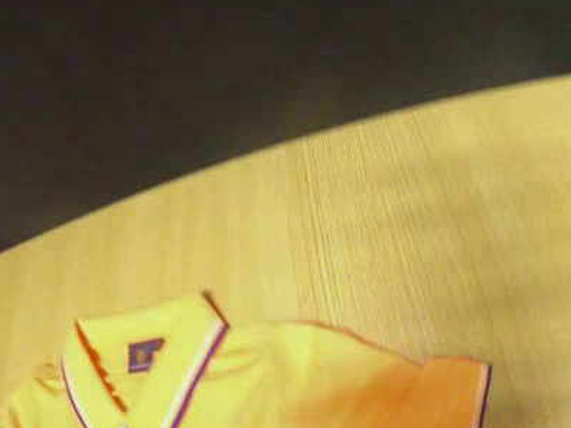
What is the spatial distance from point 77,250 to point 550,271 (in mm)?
468

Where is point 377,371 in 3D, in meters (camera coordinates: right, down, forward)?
(0.058, 0.118, 0.285)

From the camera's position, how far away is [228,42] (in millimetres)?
333

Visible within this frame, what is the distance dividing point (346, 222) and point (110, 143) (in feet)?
0.79

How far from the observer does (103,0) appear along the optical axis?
0.28 metres

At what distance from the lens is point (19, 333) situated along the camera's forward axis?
44.5 cm

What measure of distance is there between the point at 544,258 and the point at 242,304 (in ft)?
0.77

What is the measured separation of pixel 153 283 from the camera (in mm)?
413

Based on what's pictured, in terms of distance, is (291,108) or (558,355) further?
(291,108)

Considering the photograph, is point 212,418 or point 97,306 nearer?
point 212,418

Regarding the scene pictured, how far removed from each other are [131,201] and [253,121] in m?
0.18

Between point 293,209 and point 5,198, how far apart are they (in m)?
0.34

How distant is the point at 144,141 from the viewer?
42.7 cm

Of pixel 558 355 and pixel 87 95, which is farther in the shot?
pixel 87 95

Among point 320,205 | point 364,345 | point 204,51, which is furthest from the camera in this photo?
point 320,205

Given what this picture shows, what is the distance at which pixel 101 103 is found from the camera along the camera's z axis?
14.76 inches

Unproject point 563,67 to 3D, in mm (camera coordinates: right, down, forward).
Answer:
(247, -166, 356)

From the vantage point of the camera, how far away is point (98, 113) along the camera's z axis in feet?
1.26

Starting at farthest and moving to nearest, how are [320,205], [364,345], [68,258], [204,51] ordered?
[68,258]
[320,205]
[204,51]
[364,345]

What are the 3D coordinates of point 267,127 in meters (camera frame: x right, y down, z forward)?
(-0.019, -0.092, 0.429)

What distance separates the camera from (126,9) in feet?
0.96

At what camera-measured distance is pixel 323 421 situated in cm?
27.5

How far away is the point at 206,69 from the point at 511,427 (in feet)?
1.20
